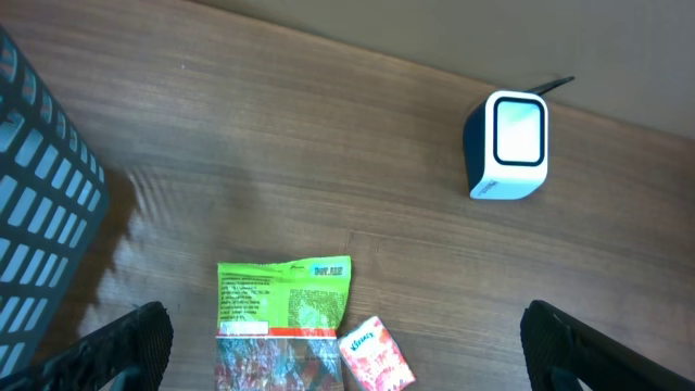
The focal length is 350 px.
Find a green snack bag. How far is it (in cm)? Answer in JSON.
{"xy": [283, 299], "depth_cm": 36.3}
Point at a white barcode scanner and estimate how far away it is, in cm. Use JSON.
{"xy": [505, 128], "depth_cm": 42.9}
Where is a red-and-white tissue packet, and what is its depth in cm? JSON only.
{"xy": [370, 352], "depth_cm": 35.5}
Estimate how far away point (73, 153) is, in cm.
28.3
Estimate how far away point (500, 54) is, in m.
0.50
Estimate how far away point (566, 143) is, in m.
0.54
